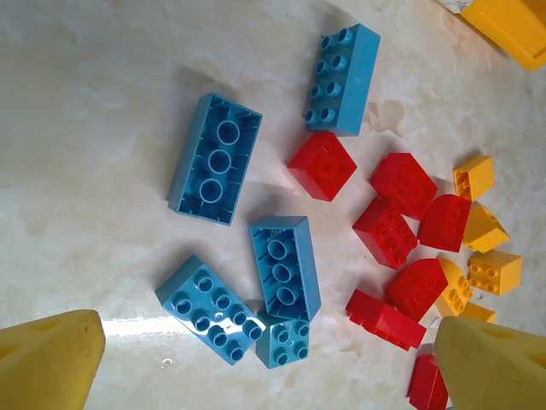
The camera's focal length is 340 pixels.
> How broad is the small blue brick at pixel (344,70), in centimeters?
Around 3.6 centimeters
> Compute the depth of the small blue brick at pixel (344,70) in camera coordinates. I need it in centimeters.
Around 20.3 centimeters
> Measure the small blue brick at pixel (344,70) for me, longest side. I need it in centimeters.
Around 6.5 centimeters
